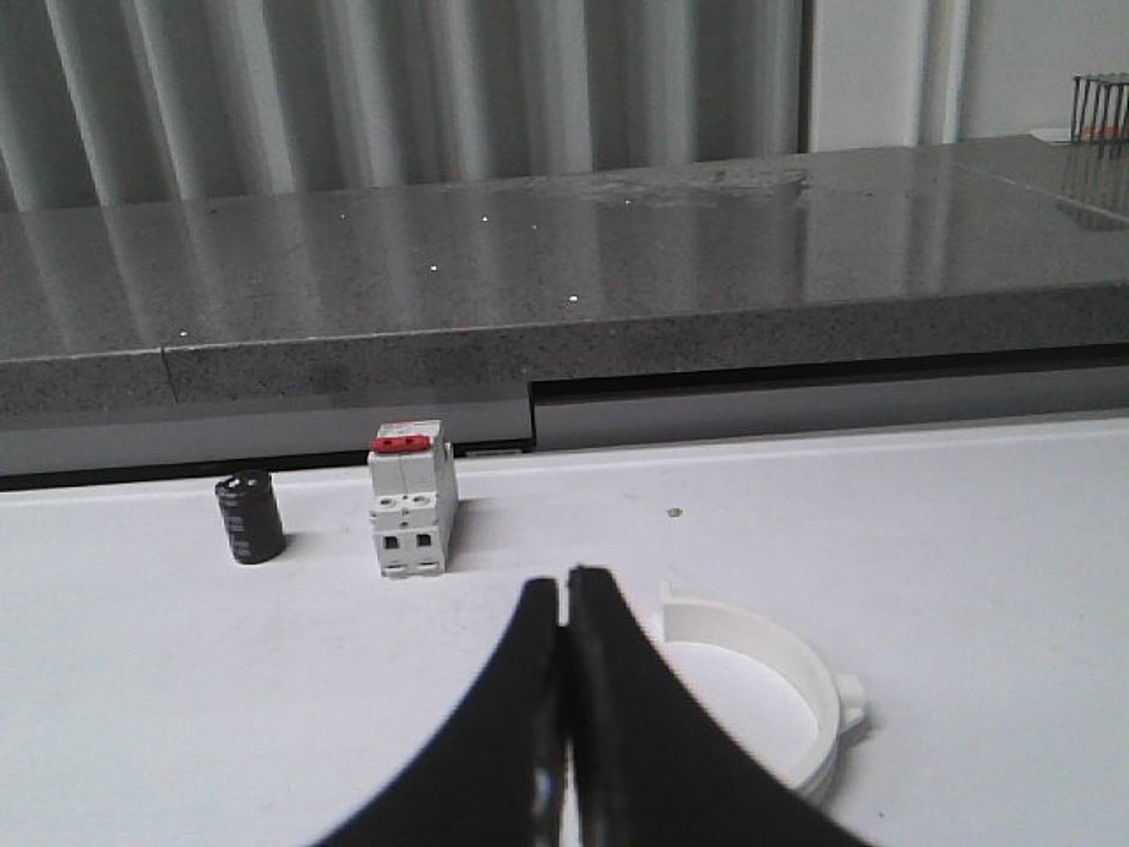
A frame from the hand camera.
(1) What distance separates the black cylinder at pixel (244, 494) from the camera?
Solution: roughly 48.0 cm
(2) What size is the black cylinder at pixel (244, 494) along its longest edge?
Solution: roughly 5.3 cm
